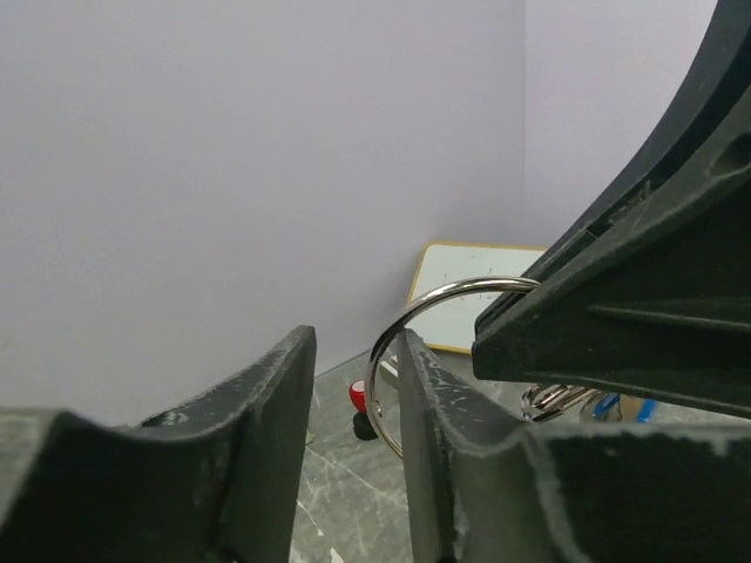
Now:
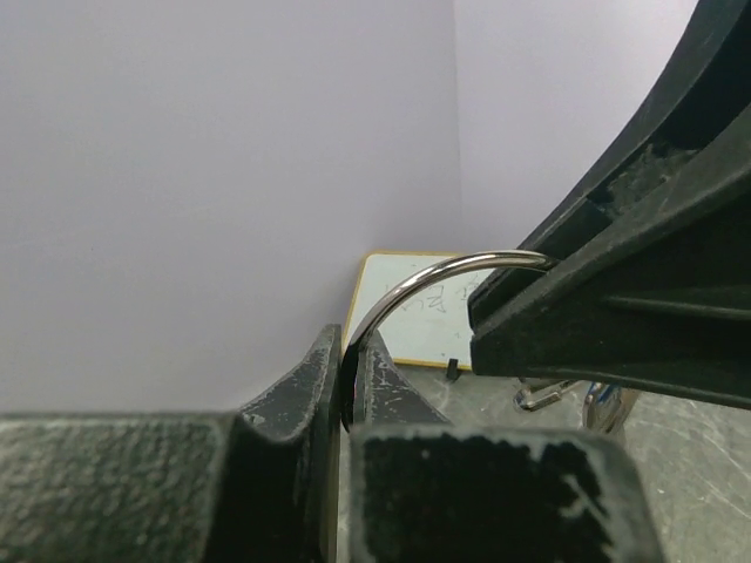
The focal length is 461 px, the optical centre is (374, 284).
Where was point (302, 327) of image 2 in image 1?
[362, 314]
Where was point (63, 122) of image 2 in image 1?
[154, 122]
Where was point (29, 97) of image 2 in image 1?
[128, 101]
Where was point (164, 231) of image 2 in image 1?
[238, 220]
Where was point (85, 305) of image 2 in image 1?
[169, 287]
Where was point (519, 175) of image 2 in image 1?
[585, 165]
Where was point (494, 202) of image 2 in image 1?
[558, 193]
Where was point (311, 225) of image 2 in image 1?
[373, 216]
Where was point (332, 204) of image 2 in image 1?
[394, 195]
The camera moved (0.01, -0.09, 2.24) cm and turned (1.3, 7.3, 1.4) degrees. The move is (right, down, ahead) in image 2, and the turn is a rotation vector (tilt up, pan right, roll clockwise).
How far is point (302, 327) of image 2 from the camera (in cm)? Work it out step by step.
Same point in image 1: (362, 314)
Lens distortion: small
With the camera's turn undone = (362, 314) rotated by (-1.3, -7.3, -1.4) degrees = (304, 326)
Parallax in x = 304 - 302 = 2 px, too small to triangulate
Estimated depth ≈ 77.4 cm
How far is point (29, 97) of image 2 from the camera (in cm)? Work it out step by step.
Same point in image 1: (128, 101)
Lens distortion: small
With the camera's turn undone = (128, 101) rotated by (-1.3, -7.3, -1.4) degrees = (45, 106)
Parallax in x = 45 - 29 = 16 px
Pixels from centre = 45 - 374 = -329 px
Depth = (focal length × move right - pixels from centre × move ahead) / parallax = (461 × 0.01 - (-329) × 2.24) / 16 = (4.61 - (-736.96)) / 16 = 741.57 / 16 = 46.3 cm
